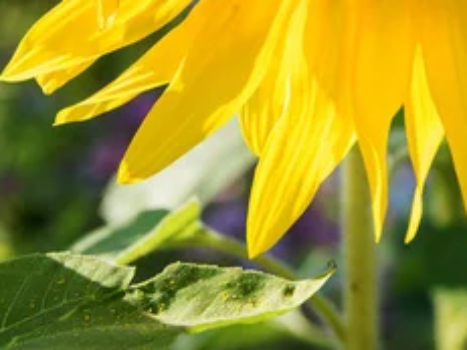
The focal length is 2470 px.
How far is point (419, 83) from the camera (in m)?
0.774
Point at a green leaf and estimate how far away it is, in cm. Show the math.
Position in the image: (221, 296)
Edge pixels: (128, 298), (324, 284)
Size in pixels = √((324 − 128)² + (298 − 284)²) = 196 px
True size ≈ 5.1 cm
Distance = focal length × true size / size in pixels = 2470 × 5.1 / 196 = 64.3 cm
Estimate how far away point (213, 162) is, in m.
0.857
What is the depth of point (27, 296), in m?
0.651
